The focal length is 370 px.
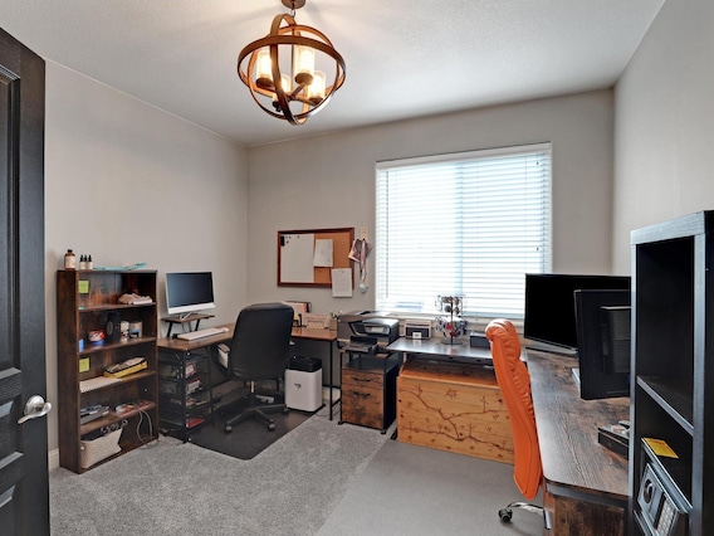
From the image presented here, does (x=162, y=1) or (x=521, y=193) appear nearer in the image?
(x=162, y=1)

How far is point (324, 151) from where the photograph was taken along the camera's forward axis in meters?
3.93

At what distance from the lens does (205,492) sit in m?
2.27

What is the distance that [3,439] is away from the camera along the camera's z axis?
0.99 m

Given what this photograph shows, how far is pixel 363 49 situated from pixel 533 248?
2066 millimetres

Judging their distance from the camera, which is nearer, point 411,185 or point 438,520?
point 438,520

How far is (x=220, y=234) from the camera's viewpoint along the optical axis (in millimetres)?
3957

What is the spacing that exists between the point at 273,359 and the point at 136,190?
6.02 feet

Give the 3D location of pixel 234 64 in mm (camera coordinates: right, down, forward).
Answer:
(-843, -1392, 2512)

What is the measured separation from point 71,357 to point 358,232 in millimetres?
2567

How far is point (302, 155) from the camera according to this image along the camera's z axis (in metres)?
4.03

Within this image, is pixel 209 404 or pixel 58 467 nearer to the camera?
pixel 58 467

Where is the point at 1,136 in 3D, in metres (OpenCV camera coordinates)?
(-1.02, -0.38, 1.02)

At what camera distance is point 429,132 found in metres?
3.51

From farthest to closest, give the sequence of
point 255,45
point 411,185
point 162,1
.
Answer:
point 411,185 > point 162,1 > point 255,45

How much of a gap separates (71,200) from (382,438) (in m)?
2.96

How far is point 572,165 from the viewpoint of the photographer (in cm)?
307

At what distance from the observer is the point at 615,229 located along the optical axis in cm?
285

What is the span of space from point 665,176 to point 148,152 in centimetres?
361

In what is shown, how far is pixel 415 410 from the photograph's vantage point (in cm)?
293

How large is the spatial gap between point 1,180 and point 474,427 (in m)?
2.93

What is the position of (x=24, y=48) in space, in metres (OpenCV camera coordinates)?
(-1.00, -0.66, 1.08)

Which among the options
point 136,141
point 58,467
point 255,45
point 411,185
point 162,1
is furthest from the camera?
point 411,185
